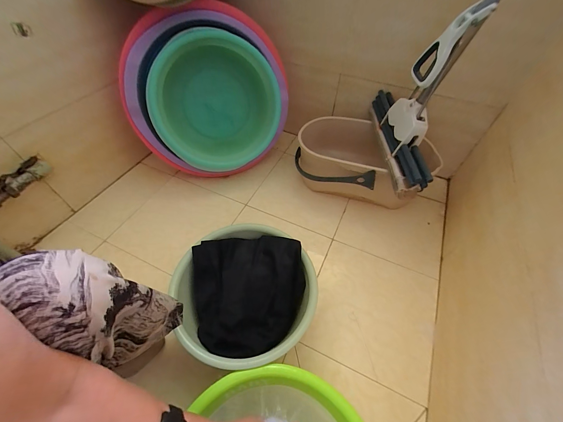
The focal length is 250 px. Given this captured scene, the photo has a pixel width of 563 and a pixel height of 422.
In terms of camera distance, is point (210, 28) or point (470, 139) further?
point (470, 139)

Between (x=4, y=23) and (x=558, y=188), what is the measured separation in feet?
3.560

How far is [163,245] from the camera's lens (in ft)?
2.361

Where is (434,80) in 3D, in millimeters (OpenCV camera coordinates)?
(344, -295, 565)

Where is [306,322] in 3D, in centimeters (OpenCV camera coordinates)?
(4.9, 21.9, 49.0)

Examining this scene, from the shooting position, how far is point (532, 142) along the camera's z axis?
0.517 meters

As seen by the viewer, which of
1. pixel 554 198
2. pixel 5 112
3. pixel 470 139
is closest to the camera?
pixel 554 198

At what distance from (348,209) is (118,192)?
769 mm

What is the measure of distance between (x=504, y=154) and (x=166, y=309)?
82.7 cm

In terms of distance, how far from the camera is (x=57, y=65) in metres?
0.598

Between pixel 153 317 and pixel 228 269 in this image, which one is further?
pixel 228 269

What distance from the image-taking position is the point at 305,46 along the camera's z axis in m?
0.772

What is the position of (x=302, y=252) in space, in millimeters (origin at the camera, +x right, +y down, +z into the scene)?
(49, 96, 584)

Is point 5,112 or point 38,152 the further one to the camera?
point 38,152

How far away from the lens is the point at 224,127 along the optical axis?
0.852m

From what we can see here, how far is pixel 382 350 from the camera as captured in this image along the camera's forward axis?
568 mm

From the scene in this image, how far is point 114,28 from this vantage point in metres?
0.633

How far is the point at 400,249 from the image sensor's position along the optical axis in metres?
0.724

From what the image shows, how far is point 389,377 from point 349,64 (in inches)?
34.29

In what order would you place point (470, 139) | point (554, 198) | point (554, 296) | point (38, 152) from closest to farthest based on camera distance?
point (554, 296)
point (554, 198)
point (38, 152)
point (470, 139)

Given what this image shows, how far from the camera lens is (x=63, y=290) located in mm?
240

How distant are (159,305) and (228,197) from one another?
472mm

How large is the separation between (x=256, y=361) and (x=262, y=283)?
15.5cm
